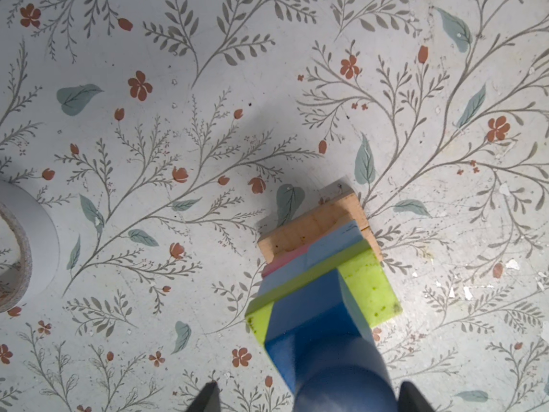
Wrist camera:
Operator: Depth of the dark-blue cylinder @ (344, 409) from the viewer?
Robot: Close to 8.5 cm.
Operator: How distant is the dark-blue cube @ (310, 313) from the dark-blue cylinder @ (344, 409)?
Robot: Roughly 2.8 cm.
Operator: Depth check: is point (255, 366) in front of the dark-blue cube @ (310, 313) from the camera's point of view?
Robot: no
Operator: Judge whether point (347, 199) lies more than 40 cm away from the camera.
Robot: no
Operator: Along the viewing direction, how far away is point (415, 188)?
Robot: I'd estimate 21.9 cm.
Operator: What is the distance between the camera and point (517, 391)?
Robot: Approximately 23.1 cm.
